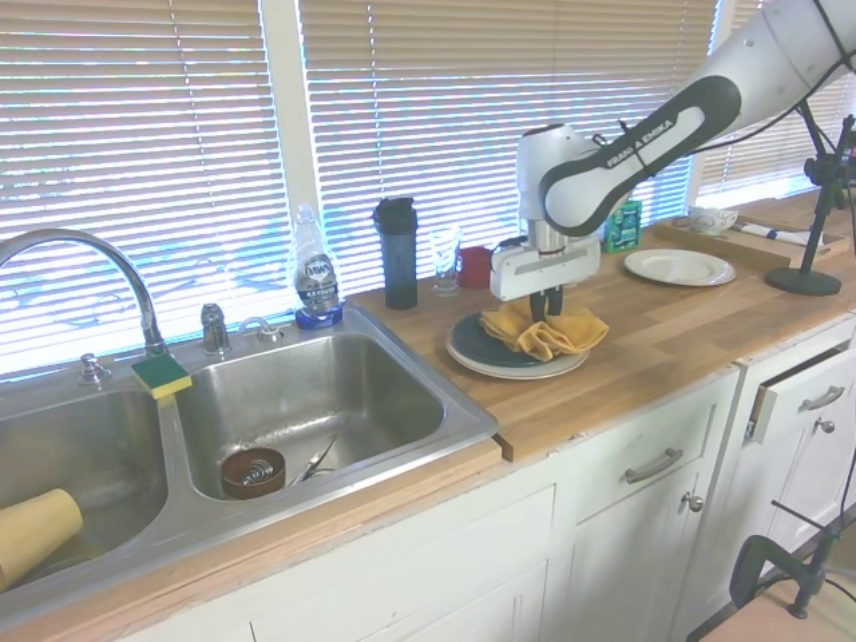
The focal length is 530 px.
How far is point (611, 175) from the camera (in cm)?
65.2
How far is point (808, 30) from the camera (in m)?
0.533
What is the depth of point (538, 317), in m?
0.929
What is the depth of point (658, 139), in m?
0.613
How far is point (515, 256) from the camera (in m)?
0.837
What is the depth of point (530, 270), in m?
0.859
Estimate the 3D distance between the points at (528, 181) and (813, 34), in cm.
36.2
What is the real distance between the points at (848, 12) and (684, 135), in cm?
17.1
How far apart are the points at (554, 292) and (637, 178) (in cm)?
29.3
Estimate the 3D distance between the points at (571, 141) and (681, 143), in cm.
18.6
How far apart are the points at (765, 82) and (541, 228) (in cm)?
33.2
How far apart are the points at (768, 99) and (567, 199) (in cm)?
23.4
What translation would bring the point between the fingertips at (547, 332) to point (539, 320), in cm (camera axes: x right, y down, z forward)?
-1.8, -2.1, -1.7
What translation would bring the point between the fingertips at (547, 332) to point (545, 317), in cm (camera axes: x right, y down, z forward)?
-1.1, -2.6, -2.9
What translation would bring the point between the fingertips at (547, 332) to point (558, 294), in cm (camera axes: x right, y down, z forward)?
1.0, -6.5, -3.6
